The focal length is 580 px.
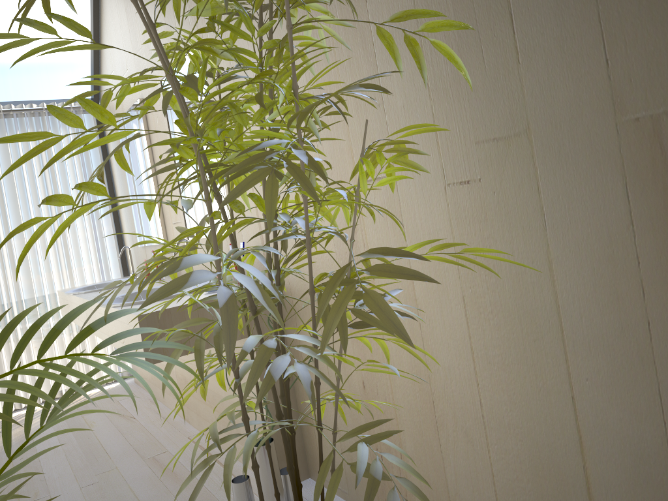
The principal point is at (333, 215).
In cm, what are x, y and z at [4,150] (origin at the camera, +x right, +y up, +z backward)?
(-227, 45, -398)

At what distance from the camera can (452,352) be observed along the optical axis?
4.72ft

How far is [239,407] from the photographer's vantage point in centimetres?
242

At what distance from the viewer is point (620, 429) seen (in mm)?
1076

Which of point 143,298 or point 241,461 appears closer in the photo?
point 241,461

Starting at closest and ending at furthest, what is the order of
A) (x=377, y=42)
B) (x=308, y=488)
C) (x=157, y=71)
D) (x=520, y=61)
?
(x=520, y=61) < (x=377, y=42) < (x=308, y=488) < (x=157, y=71)

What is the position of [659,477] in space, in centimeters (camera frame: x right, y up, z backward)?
(58, -46, -103)

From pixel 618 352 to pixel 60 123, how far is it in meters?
4.14

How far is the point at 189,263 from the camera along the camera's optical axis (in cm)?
71

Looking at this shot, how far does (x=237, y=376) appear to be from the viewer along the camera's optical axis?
3.06 feet

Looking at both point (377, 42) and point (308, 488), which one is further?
point (308, 488)

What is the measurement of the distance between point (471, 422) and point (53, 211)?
3617mm

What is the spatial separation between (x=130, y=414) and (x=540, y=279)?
3.01 m

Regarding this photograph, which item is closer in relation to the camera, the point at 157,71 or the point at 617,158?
the point at 617,158

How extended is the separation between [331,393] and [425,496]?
1.09ft

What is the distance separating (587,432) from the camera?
44.8 inches

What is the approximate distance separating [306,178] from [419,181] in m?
0.76

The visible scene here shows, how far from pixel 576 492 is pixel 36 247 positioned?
12.6ft

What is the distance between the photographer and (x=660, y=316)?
3.22 ft

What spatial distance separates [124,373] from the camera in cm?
429

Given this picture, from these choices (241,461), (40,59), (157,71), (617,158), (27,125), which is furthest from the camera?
(40,59)

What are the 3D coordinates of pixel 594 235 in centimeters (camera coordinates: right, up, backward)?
(48, -4, -106)

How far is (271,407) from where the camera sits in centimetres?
219
